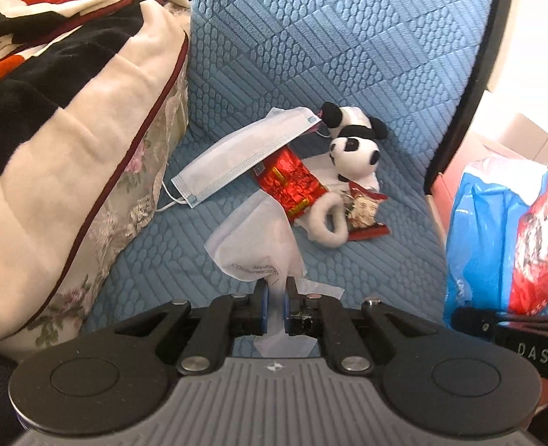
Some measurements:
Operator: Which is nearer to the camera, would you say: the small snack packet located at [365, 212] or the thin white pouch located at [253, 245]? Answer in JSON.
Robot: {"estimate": "thin white pouch"}
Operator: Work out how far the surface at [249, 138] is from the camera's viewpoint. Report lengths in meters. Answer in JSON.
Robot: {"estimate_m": 0.290}
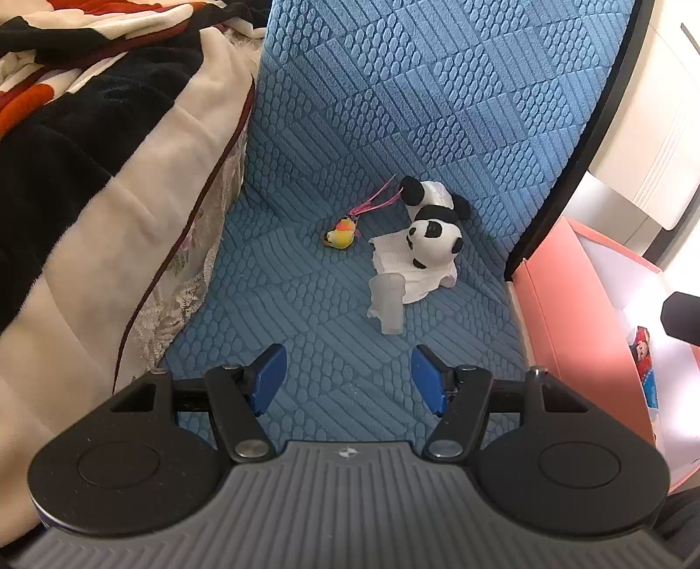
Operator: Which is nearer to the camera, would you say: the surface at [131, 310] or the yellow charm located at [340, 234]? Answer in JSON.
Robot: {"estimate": "surface at [131, 310]"}
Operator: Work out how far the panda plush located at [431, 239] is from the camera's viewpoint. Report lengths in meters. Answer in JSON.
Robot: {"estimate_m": 0.321}
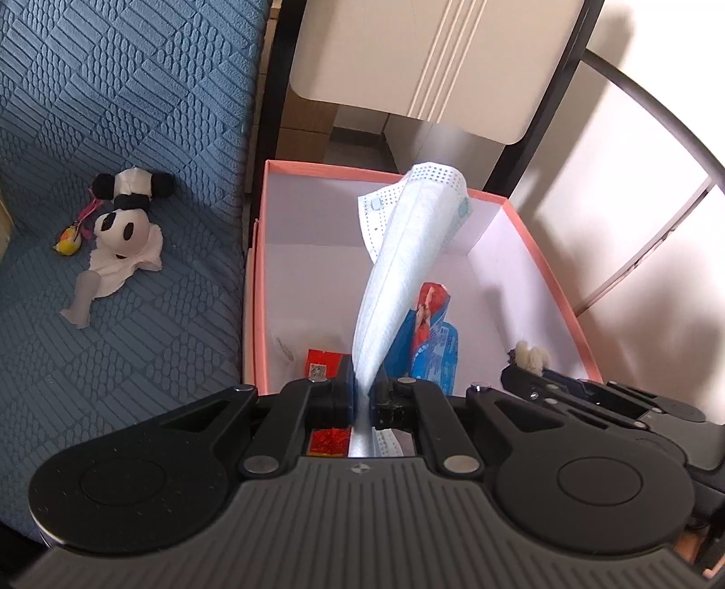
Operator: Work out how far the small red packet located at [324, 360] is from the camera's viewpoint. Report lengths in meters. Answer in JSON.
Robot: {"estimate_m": 0.302}
